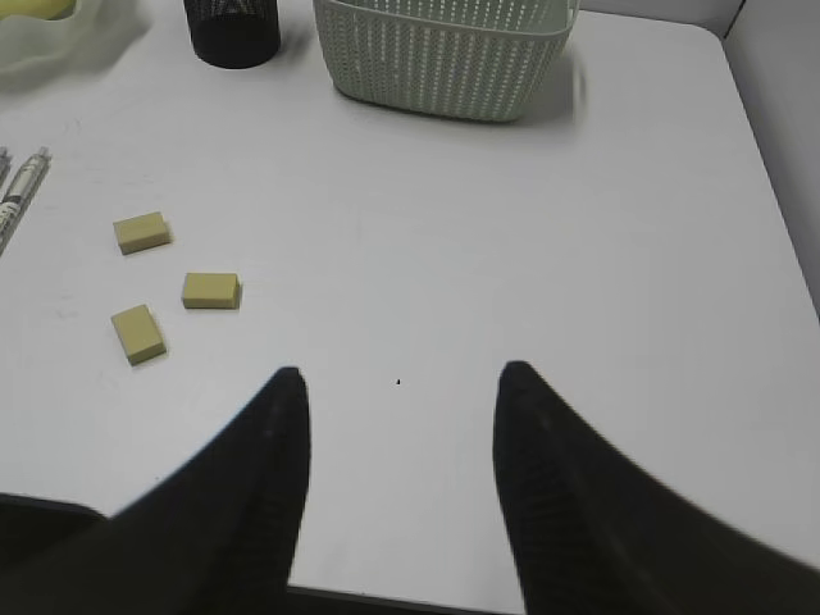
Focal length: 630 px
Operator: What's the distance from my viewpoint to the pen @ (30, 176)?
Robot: 437 millimetres
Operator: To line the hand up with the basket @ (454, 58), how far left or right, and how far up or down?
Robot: Right by 42 millimetres, then up by 32 millimetres
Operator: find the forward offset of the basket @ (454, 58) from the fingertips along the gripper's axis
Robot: 389 millimetres
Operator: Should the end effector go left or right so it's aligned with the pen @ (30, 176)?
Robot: Left
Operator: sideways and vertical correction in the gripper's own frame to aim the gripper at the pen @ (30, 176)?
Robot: Left by 254 millimetres, then down by 40 millimetres
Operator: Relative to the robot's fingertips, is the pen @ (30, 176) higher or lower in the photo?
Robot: Higher
